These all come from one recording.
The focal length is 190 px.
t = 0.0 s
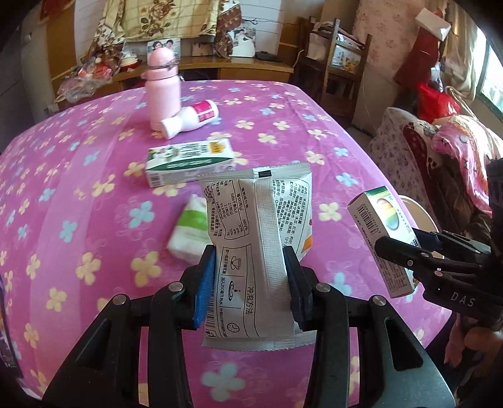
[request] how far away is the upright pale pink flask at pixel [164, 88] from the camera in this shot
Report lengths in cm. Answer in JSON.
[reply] {"result_cm": 27.3}
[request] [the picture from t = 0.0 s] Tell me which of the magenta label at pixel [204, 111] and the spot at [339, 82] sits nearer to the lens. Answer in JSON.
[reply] {"result": "magenta label at pixel [204, 111]"}
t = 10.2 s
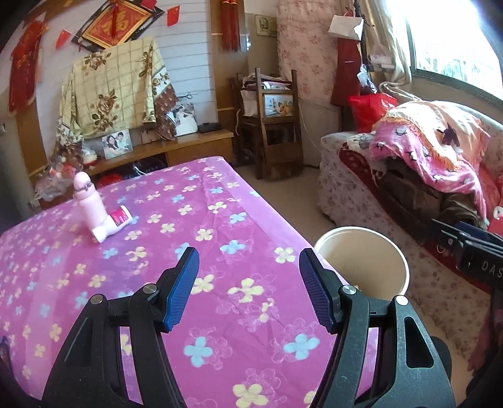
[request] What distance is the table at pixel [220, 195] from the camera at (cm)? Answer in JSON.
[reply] {"result_cm": 52.6}
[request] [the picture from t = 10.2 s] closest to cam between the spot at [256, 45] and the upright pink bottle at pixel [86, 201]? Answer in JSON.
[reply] {"result": "upright pink bottle at pixel [86, 201]"}
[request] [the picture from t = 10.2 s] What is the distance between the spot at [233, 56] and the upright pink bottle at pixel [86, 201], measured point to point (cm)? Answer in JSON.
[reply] {"result_cm": 177.0}
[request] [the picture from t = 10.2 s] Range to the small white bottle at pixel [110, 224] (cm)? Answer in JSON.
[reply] {"result_cm": 37.5}
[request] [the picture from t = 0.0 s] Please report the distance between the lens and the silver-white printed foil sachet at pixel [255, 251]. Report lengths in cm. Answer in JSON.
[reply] {"result_cm": 10.1}
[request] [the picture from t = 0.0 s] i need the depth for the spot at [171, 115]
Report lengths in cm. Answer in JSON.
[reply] {"result_cm": 31.9}
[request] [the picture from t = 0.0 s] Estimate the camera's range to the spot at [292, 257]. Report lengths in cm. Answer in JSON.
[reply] {"result_cm": 10.1}
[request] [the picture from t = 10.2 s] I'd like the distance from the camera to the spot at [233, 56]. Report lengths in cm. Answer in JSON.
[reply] {"result_cm": 141.9}
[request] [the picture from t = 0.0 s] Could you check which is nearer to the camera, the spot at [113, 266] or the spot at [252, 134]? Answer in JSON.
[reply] {"result": "spot at [113, 266]"}
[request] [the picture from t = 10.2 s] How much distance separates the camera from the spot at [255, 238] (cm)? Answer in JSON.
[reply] {"result_cm": 36.9}
